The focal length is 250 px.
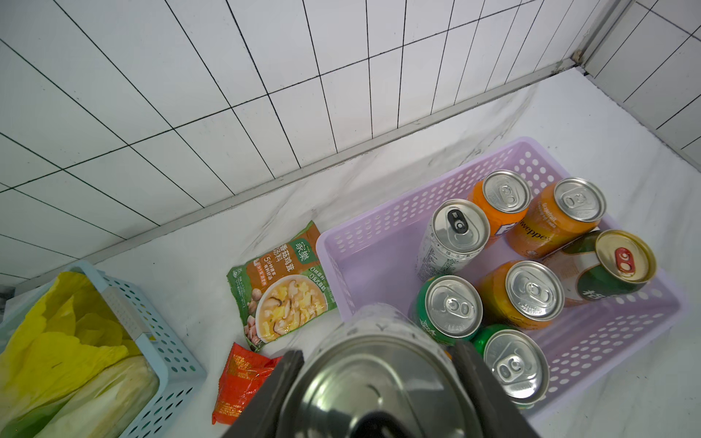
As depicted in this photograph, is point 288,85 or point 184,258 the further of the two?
point 184,258

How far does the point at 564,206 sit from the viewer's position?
0.849 feet

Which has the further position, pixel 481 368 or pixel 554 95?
pixel 554 95

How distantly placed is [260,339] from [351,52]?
1.266 ft

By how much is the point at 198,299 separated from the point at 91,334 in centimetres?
10.7

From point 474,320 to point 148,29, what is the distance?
405 mm

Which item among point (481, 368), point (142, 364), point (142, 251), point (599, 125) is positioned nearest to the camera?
point (481, 368)

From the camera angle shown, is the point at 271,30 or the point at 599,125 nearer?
the point at 271,30

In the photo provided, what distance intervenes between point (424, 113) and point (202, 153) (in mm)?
402

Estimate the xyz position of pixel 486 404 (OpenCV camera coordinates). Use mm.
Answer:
(32, 44, 62)

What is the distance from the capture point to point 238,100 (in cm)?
33.0

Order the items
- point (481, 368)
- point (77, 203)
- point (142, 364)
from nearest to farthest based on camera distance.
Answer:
1. point (481, 368)
2. point (142, 364)
3. point (77, 203)

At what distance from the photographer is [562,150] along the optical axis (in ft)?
1.414

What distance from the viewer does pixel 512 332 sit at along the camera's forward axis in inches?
8.49

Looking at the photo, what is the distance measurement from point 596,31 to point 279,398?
0.760 m

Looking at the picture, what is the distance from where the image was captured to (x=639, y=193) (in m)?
0.393

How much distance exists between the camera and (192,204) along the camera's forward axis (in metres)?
0.429

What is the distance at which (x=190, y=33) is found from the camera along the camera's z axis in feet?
0.837

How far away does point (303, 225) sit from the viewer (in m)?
0.398

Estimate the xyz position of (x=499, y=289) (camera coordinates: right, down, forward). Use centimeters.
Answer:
(13.2, 6.3, 23.6)

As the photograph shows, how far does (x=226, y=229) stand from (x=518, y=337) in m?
0.414

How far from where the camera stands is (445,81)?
0.453 meters

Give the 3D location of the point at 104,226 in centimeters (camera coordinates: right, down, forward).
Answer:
(-40.6, 1.0, 38.8)
